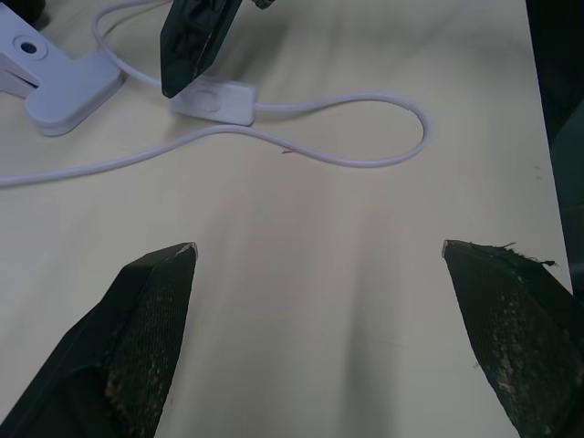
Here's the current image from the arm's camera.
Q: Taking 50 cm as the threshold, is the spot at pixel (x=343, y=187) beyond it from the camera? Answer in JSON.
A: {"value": false}
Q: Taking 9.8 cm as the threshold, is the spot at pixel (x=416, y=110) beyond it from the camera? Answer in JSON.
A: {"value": true}
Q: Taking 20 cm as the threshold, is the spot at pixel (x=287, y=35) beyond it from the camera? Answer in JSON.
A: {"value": true}
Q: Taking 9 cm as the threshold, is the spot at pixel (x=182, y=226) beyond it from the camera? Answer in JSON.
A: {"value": true}
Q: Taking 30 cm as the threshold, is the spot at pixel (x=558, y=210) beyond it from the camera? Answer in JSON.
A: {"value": false}
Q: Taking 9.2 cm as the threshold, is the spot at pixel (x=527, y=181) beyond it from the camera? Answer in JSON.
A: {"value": true}
